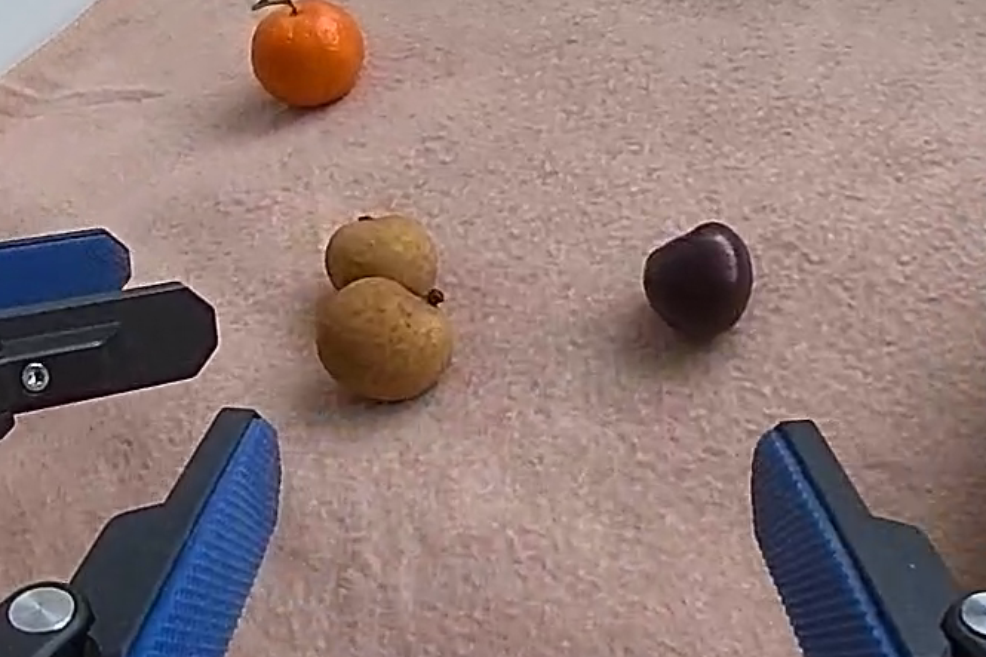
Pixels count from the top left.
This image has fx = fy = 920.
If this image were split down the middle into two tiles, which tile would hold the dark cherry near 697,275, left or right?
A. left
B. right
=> B. right
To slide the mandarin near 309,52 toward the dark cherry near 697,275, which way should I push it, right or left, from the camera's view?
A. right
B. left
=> A. right
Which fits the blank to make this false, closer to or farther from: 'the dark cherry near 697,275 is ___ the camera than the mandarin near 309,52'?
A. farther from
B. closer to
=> A. farther from
